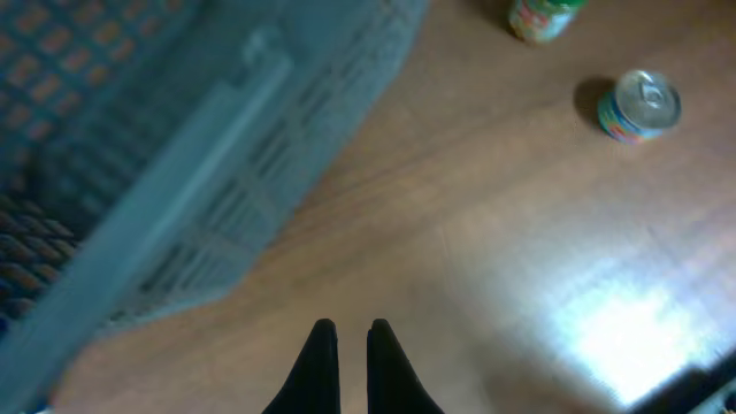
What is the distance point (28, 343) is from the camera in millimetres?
91

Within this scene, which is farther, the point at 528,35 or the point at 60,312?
the point at 528,35

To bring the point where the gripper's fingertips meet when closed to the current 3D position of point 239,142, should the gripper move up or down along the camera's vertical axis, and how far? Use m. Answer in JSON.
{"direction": "up", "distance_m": 0.053}

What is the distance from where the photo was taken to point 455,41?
1.493ft

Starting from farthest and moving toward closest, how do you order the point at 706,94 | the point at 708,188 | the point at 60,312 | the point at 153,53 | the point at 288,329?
1. the point at 706,94
2. the point at 708,188
3. the point at 153,53
4. the point at 288,329
5. the point at 60,312

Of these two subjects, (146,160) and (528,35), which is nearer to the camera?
(146,160)

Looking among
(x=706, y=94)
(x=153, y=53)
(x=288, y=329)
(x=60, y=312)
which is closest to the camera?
(x=60, y=312)

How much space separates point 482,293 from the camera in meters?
0.376

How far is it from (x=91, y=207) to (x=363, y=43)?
29.9cm

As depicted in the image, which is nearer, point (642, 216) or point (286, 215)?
point (286, 215)

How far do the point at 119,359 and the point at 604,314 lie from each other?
0.473 m

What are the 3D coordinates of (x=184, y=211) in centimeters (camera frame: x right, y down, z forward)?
(-5.2, 0.1, 10.6)

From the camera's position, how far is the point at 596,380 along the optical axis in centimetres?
36.0

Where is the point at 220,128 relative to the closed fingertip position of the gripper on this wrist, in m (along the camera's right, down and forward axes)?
(-0.041, -0.056, 0.011)

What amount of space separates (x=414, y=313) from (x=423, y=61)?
29.0cm

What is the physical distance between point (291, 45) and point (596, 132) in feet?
1.411

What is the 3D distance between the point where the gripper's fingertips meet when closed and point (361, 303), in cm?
27.9

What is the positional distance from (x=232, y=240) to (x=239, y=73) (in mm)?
155

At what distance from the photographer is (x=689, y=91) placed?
0.455 m

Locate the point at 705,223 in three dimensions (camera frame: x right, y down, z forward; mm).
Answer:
(374, 17, 410)

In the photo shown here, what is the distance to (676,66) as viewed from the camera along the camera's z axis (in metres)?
0.464

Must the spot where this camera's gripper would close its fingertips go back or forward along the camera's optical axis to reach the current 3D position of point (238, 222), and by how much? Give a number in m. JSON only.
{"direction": "forward", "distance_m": 0.134}

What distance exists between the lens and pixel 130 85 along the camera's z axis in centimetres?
38.0

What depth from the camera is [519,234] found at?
0.395 m

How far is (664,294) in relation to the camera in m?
0.386

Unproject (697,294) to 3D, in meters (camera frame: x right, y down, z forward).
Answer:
(0.345, 0.091, 0.388)

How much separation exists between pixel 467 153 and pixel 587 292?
19.0cm
